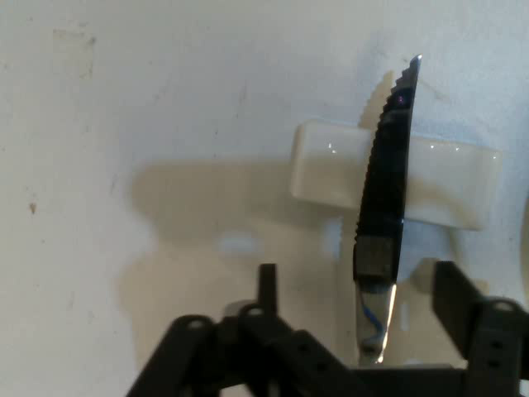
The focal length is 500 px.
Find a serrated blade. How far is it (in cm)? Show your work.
Position in the image: (381, 218)
Edge pixels: (360, 205), (403, 210)
Span in pixels = sqrt((403 - 360)^2 + (210 - 205)^2) = 43 px
True span: about 1.6 cm
Distance from the camera = focal length * true span / span in pixels = 500 * 1.6 / 43 = 18.6 cm
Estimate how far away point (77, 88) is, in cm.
22.3
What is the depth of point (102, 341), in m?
0.23
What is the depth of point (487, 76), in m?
0.20
